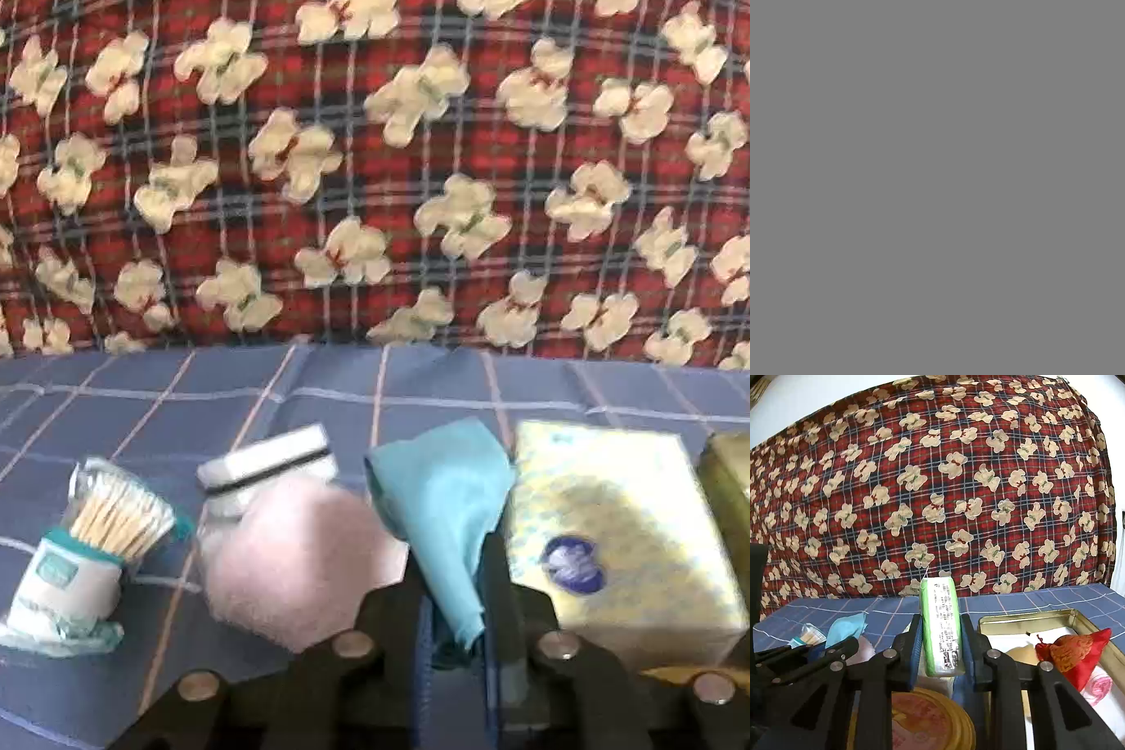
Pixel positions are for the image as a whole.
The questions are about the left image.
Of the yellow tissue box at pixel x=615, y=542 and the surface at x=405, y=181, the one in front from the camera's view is the yellow tissue box at pixel x=615, y=542.
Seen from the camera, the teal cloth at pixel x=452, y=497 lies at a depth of 11 cm.
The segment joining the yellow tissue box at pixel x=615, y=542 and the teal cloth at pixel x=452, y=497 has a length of 9 cm.
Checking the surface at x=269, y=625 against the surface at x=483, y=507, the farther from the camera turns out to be the surface at x=269, y=625.
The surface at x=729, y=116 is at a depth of 33 cm.
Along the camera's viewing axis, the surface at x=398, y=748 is 6 cm out.
